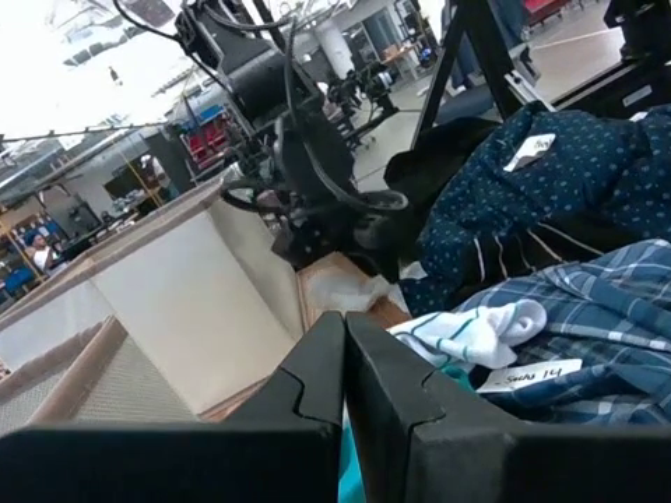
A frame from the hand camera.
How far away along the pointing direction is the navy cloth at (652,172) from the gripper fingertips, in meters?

0.250 m.

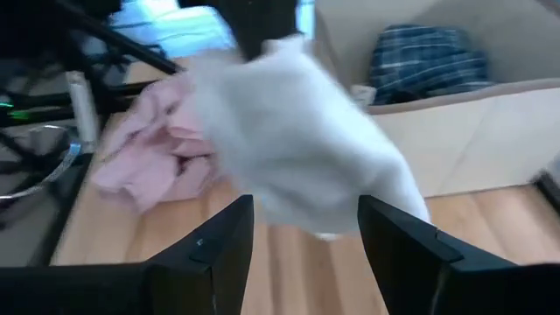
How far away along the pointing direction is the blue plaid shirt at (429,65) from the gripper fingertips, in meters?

0.360 m.

